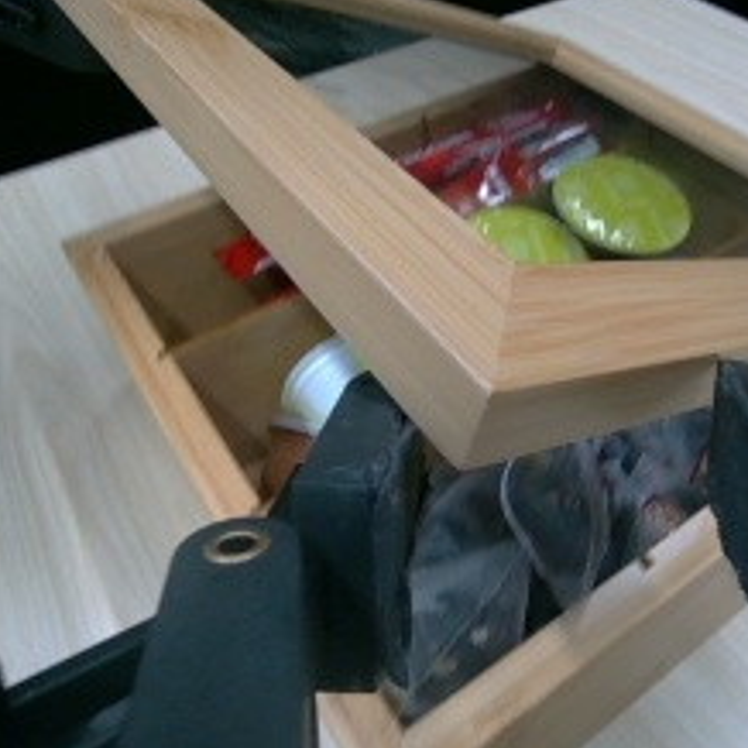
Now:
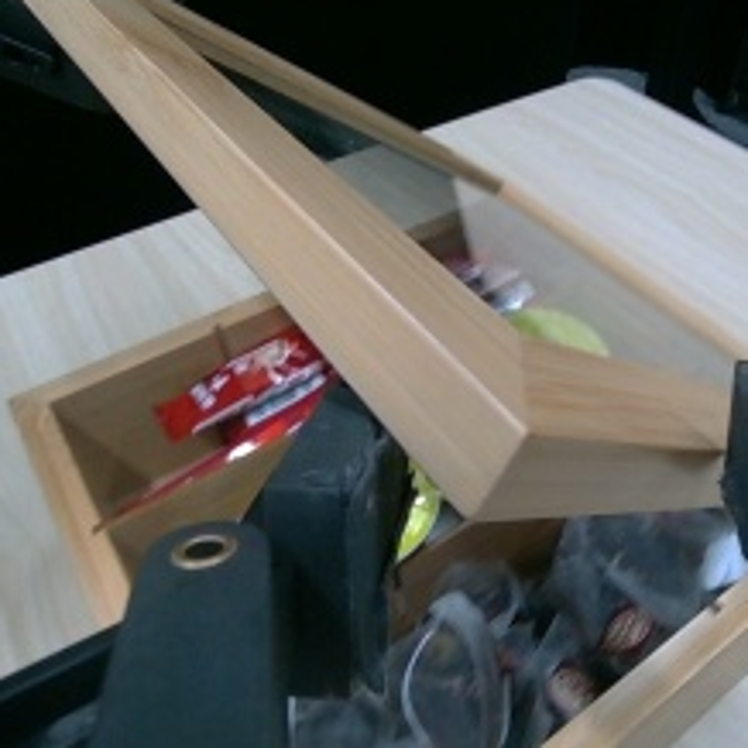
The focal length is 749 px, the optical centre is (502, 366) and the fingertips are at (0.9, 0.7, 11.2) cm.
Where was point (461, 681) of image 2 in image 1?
[558, 495]
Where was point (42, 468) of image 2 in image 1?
[101, 303]
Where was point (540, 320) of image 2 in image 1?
[605, 173]
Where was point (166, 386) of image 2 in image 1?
[223, 233]
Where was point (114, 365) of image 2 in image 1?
[174, 209]
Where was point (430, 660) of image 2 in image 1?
[524, 473]
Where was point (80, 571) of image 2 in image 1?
[147, 394]
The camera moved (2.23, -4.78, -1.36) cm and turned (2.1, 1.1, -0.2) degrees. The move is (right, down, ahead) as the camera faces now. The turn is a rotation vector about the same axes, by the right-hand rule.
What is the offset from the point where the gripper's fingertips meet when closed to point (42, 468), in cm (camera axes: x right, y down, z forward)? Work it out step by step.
Match in image 1: (101, 303)
Lens distortion: small
Corrected for the turn = (101, 303) rotated by (-2.1, -1.1, 0.2) degrees = (83, 329)
Shift in y = 329 - 468 = -139 px
Pixels from centre = 329 - 366 = -37 px
Depth = (focal length · move down - pixels from centre · move ahead) / shift = (749 · (-4.78) - (-37) · (-1.36)) / (-139) = (-3580.22 - 50.32) / (-139) = -3630.54 / (-139) = 26.1 cm
Right of the camera ≈ -16.2 cm
Down from the camera ≈ 3.6 cm
Offset = (right, down, depth) - fingertips = (-16.2, 3.6, 26.1) - (0.9, 0.7, 11.2) = (-17.1, 2.9, 14.9) cm
Would closing now pinch that exact spot? no
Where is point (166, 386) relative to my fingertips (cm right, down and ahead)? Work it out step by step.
Match in image 1: (223, 233)
Lens distortion: small
Corrected for the turn = (223, 233) rotated by (-2.1, -1.1, 0.2) degrees = (209, 259)
Shift in y = 259 - 386 = -127 px
Pixels from centre = 259 - 366 = -107 px
Depth = (focal length · move down - pixels from centre · move ahead) / shift = (749 · (-4.78) - (-107) · (-1.36)) / (-127) = (-3580.22 - 145.52) / (-127) = -3725.74 / (-127) = 29.3 cm
Right of the camera = (x - centre x) · depth / focal length = (166 - 502) · 29.3 / 749 = -13.1 cm
Down from the camera = (y - centre y) · depth / focal length = (386 - 366) · 29.3 / 749 = 0.8 cm
Offset = (right, down, depth) - fingertips = (-13.1, 0.8, 29.3) - (0.9, 0.7, 11.2) = (-14.0, 0.1, 18.1) cm
Would closing now pinch that exact spot? no
